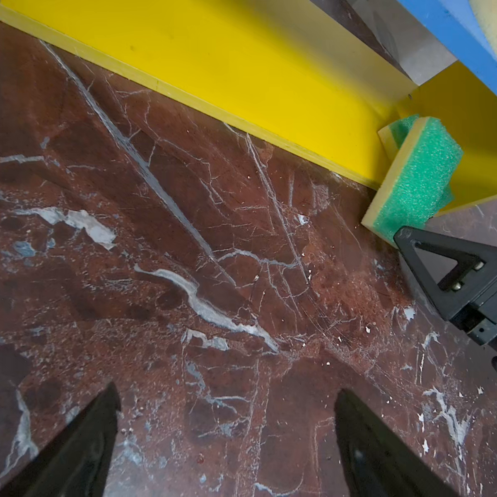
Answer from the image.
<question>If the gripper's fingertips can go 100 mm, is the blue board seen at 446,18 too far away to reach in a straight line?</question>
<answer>Yes.</answer>
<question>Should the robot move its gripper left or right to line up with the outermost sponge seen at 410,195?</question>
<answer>Right.</answer>
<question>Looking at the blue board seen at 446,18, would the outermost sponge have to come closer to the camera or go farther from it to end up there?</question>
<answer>Closer.</answer>
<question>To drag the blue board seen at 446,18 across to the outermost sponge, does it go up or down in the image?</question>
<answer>Down.</answer>
